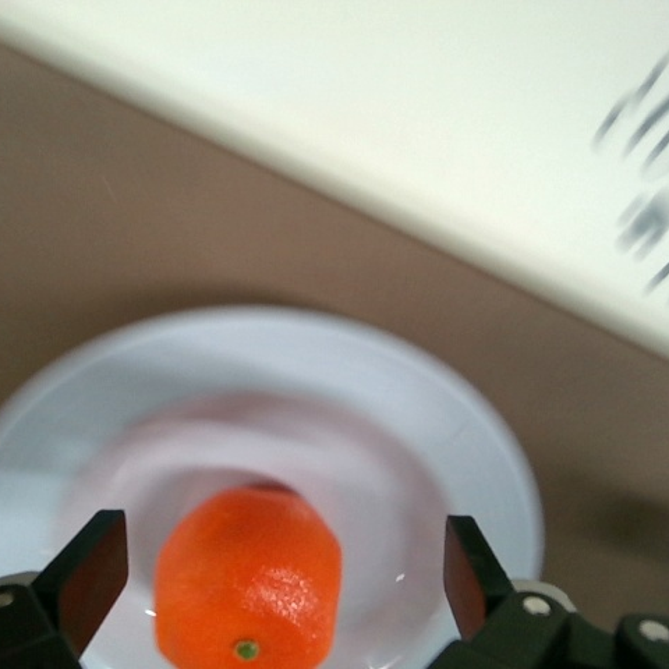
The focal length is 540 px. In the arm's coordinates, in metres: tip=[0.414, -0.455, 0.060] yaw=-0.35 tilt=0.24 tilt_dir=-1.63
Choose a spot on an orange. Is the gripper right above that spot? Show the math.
Orange: at (250, 577)
Spot straight below the gripper: (285, 456)
Error right in the picture ≈ -0.013 m
Error up in the picture ≈ -0.015 m
Picture right, in the arm's axes = (cos(yaw), sin(yaw)) = (cos(-0.35), sin(-0.35)) = (0.939, -0.343)
Picture up, in the arm's axes = (-sin(yaw), cos(yaw)) = (0.343, 0.939)
Move = error right × picture right + error up × picture up = -0.013 × (0.939, -0.343) + (-0.015) × (0.343, 0.939) = (-0.017, -0.010) m
Target = tip + move = (0.414, -0.455) + (-0.017, -0.010) = (0.397, -0.465) m
Distance to move = √((-0.017)² + (-0.010)²) = 0.01972 m
Lined up (within 0.02 m)? 0.01972 < 0.02, so yes
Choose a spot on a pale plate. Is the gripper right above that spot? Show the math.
Pale plate: at (456, 459)
Spot straight below the gripper: (285, 456)
Error right in the picture ≈ 0.068 m
Error up in the picture ≈ -0.002 m
Picture right, in the arm's axes = (cos(yaw), sin(yaw)) = (cos(-0.35), sin(-0.35)) = (0.939, -0.343)
Picture up, in the arm's axes = (-sin(yaw), cos(yaw)) = (0.343, 0.939)
Move = error right × picture right + error up × picture up = 0.068 × (0.939, -0.343) + (-0.002) × (0.343, 0.939) = (0.063, -0.025) m
Target = tip + move = (0.414, -0.455) + (0.063, -0.025) = (0.477, -0.480) m
Distance to move = √(0.063² + (-0.025)²) = 0.068 m
Lined up (within 0.02 m)? 0.068 ≥ 0.02, so no
